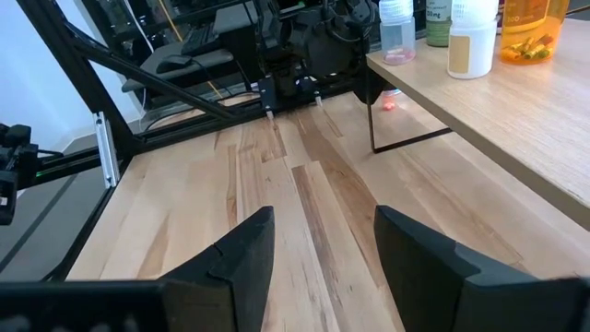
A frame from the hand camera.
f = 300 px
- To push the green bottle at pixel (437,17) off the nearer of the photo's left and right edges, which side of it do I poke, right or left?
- Left.
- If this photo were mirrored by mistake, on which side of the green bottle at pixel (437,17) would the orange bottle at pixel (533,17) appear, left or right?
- Left.
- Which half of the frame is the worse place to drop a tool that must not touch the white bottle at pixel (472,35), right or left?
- Right.
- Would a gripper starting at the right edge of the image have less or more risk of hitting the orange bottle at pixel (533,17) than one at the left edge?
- More.
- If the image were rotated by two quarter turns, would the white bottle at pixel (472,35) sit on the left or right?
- Left.
